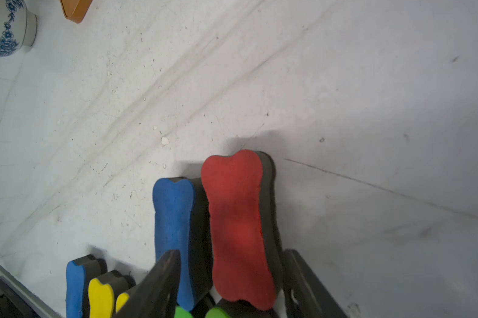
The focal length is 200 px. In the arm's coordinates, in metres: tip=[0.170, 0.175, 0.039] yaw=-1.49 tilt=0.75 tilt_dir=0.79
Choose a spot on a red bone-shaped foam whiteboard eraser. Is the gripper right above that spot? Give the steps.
Red bone-shaped foam whiteboard eraser: at (237, 220)
Going straight down, the gripper lands at: (240, 254)
Error right in the picture ≈ -0.002 m
Error up in the picture ≈ 0.015 m
Picture right, in the arm's axes = (cos(yaw), sin(yaw)) = (cos(-1.49), sin(-1.49)) = (0.081, -0.997)
Picture up, in the arm's axes = (-sin(yaw), cos(yaw)) = (0.997, 0.081)
Move = error right · picture right + error up · picture up = -0.002 · (0.081, -0.997) + 0.015 · (0.997, 0.081) = (0.015, 0.003) m
New position = tip + move = (0.170, 0.175) + (0.015, 0.003) = (0.185, 0.178) m
Length of the move = √(0.015² + 0.003²) = 0.015 m
Lined up (within 0.02 m)? 0.015 < 0.02, so yes
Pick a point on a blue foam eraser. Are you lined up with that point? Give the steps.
Blue foam eraser: at (172, 220)
Going straight down, the gripper lands at: (240, 254)
Error right in the picture ≈ -0.050 m
Error up in the picture ≈ 0.008 m
Picture right, in the arm's axes = (cos(yaw), sin(yaw)) = (cos(-1.49), sin(-1.49)) = (0.081, -0.997)
Picture up, in the arm's axes = (-sin(yaw), cos(yaw)) = (0.997, 0.081)
Move = error right · picture right + error up · picture up = -0.050 · (0.081, -0.997) + 0.008 · (0.997, 0.081) = (0.004, 0.050) m
New position = tip + move = (0.170, 0.175) + (0.004, 0.050) = (0.174, 0.225) m
Length of the move = √(0.004² + 0.050²) = 0.050 m
Lined up (within 0.02 m)? 0.050 ≥ 0.02, so no
